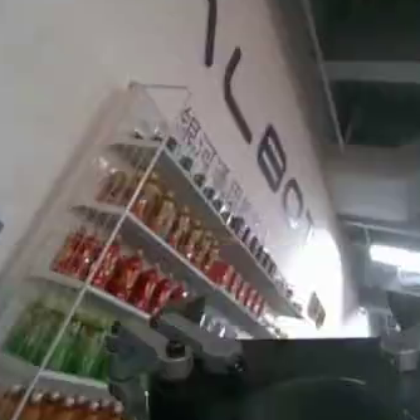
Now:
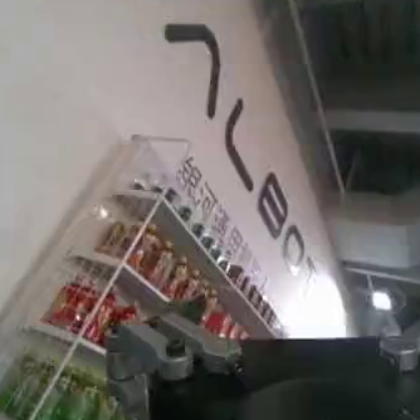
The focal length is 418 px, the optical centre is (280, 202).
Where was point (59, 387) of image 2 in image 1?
[70, 332]
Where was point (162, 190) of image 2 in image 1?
[163, 139]
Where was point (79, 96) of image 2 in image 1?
[73, 41]
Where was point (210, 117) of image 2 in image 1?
[208, 66]
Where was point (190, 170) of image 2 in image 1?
[189, 120]
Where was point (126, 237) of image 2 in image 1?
[128, 186]
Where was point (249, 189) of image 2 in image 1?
[248, 140]
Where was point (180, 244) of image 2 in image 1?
[182, 194]
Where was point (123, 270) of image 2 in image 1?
[127, 220]
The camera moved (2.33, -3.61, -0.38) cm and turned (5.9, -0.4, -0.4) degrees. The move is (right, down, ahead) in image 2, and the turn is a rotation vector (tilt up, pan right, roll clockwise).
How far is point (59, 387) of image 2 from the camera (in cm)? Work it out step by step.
Same point in image 1: (70, 332)
Lens distortion: small
With the camera's turn undone = (70, 332) rotated by (-5.9, 0.4, 0.4) degrees = (65, 379)
Disparity in y = 379 - 387 = -8 px, too small to triangulate
Depth ~ 155.6 cm
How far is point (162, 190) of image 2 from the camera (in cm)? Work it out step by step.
Same point in image 1: (163, 139)
Lens distortion: small
With the camera's turn undone = (163, 139) rotated by (-5.9, 0.4, 0.4) degrees = (168, 182)
Disparity in y = 182 - 190 = -8 px, too small to triangulate
Depth ~ 183.8 cm
